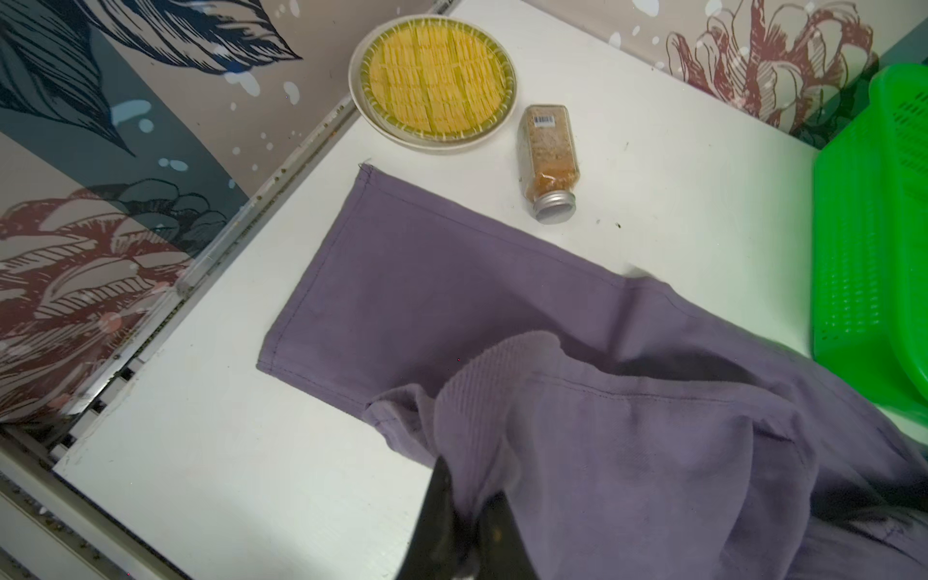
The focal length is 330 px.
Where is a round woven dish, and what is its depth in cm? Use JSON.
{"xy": [433, 77], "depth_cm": 40.1}
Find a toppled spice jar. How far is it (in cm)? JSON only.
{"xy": [549, 174], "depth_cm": 32.7}
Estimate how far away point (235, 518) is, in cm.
25.3
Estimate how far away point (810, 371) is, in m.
0.312
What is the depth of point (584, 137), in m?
0.408
